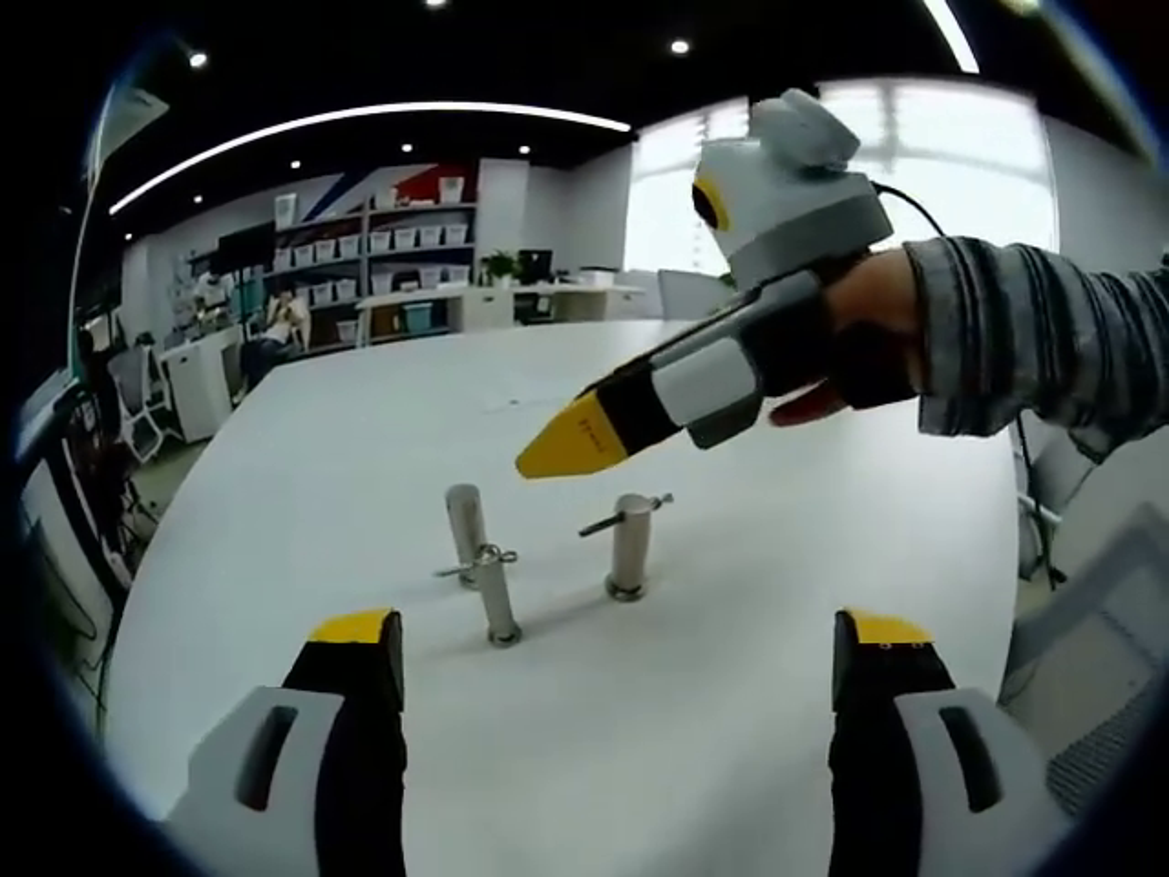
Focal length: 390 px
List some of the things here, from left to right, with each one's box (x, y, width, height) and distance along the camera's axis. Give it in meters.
1. white plastic bin: [311, 281, 21, 26], 3.553 m
2. white plastic bin: [314, 239, 22, 24], 3.360 m
3. white plastic bin: [334, 280, 22, 21], 3.704 m
4. white plastic bin: [336, 320, 22, 23], 3.860 m
5. white plastic bin: [338, 234, 22, 25], 3.513 m
6. white plastic bin: [395, 227, 23, 23], 3.837 m
7. white plastic bin: [418, 225, 24, 23], 3.996 m
8. white plastic bin: [418, 267, 24, 22], 4.216 m
9. white plastic bin: [438, 177, 26, 28], 3.898 m
10. metal cylinder: [446, 484, 42, 104], 0.194 m
11. white plastic bin: [446, 223, 22, 24], 4.160 m
12. metal cylinder: [475, 559, 47, 88], 0.179 m
13. green potted plant: [482, 250, 37, 39], 2.973 m
14. metal cylinder: [606, 493, 50, 108], 0.216 m
15. office chair: [658, 270, 76, 50], 1.402 m

